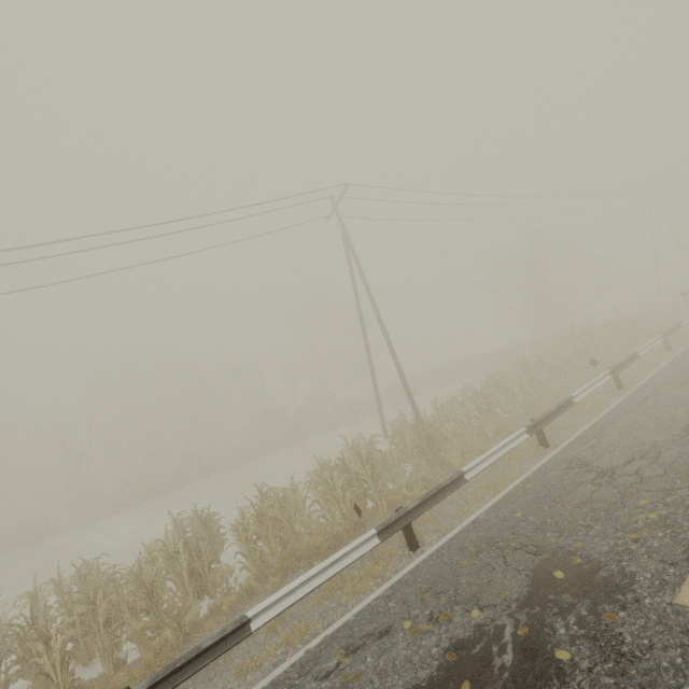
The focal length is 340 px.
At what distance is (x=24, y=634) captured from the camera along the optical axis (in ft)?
26.7

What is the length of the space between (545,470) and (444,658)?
5.18m

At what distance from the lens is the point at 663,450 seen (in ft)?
22.2

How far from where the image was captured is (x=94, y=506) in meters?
27.9

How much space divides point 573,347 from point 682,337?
4567mm

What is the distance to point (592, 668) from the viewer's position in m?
3.39

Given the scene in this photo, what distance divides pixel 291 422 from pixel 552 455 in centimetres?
2917

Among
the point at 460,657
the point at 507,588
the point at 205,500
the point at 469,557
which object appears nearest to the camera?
the point at 460,657

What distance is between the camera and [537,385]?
15594mm

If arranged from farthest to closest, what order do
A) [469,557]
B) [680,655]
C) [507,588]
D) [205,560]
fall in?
1. [205,560]
2. [469,557]
3. [507,588]
4. [680,655]

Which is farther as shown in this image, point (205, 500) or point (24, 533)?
point (24, 533)

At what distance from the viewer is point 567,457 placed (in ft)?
26.7

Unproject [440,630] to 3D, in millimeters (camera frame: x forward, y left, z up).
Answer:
(4543, -1271, -3769)

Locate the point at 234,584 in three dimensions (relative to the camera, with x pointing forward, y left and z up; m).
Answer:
(9.23, 2.96, -6.42)

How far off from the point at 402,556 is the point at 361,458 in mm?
2947

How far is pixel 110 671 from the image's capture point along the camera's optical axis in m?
6.97

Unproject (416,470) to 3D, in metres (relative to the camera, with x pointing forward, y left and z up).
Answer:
(10.41, -2.16, -3.82)

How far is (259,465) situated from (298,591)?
22.0 m

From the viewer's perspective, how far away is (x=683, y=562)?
417 cm

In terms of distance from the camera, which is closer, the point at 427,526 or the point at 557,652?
the point at 557,652

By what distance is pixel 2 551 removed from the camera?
98.1ft
